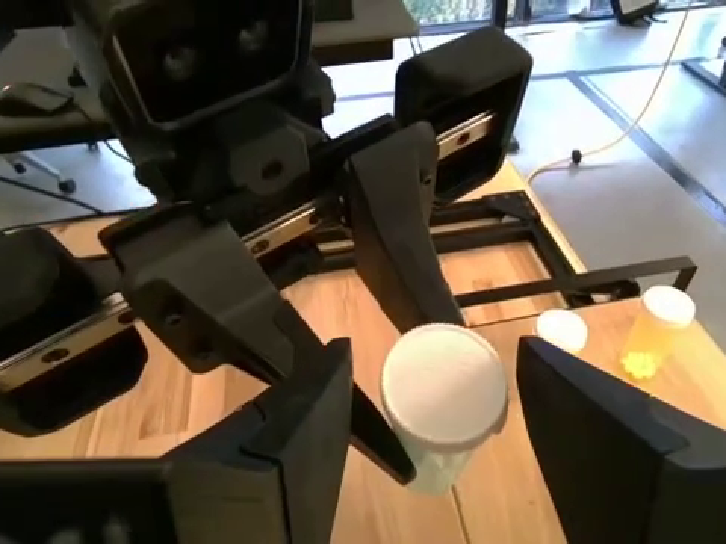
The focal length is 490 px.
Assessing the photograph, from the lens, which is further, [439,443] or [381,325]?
[381,325]

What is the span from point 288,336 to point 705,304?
1.870m

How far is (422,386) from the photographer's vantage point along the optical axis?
111 millimetres

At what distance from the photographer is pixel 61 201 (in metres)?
2.248

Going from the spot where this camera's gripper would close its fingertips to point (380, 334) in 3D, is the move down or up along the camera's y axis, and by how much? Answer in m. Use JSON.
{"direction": "down", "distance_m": 0.048}

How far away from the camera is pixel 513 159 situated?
88.88 inches

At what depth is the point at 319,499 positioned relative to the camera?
0.076 metres

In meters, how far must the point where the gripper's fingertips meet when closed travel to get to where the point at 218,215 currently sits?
0.074

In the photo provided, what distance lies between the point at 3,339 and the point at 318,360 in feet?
0.298

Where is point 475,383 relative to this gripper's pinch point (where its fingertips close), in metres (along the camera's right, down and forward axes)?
(0.008, 0.007, 0.003)

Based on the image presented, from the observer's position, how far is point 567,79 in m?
2.812

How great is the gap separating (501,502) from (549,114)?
265.3 centimetres

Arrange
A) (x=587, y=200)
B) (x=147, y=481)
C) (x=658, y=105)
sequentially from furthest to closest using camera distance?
(x=658, y=105)
(x=587, y=200)
(x=147, y=481)

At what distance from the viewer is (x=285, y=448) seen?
6.1cm

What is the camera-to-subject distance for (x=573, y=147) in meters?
2.294

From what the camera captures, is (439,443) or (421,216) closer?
(439,443)

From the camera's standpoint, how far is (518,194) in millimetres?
641

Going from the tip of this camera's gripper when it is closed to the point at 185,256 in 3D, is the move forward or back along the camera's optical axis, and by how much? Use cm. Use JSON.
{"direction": "forward", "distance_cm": 2.3}

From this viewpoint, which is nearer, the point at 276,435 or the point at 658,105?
the point at 276,435

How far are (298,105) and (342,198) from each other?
3.1 centimetres

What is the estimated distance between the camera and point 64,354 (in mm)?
142

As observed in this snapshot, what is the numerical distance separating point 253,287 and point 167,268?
0.072 feet

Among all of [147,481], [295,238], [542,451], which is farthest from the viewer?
[295,238]

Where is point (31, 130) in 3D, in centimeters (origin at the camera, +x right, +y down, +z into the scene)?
(-51.5, -22.0, 79.2)

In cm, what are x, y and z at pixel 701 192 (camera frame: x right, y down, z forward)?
(145.2, -34.1, 199.3)

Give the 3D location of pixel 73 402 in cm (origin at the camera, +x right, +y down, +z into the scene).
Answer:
(-8.7, 3.9, 15.3)

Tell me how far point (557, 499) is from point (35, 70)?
110.9 cm
